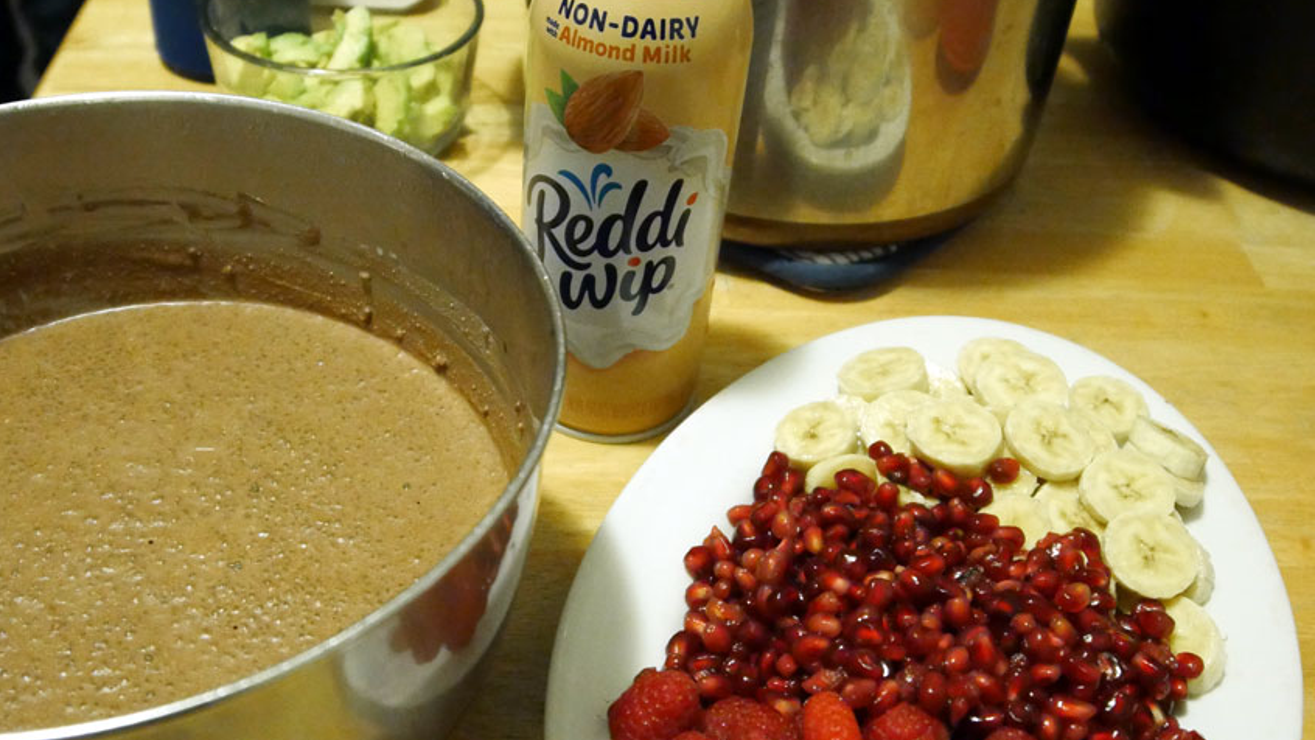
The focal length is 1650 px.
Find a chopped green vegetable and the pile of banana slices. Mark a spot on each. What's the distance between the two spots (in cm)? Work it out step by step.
Chopped green vegetable: at (356, 73), depth ≈ 54.3 cm
Pile of banana slices: at (1053, 456), depth ≈ 45.3 cm
Gap in the image plane ≈ 23.8 cm
Depth gap = 54.3 - 45.3 = 9.0 cm
Total distance = sqrt(gap in the image plane^2 + depth gap^2) = sqrt(23.8^2 + 9.0^2) = 25.4 cm
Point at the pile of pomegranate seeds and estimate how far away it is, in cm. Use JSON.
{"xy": [939, 621], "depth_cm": 40.4}
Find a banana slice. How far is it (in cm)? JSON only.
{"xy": [1197, 642], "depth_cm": 41.2}
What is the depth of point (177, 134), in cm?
43.5
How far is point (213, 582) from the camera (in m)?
0.402
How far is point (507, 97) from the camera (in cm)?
62.2
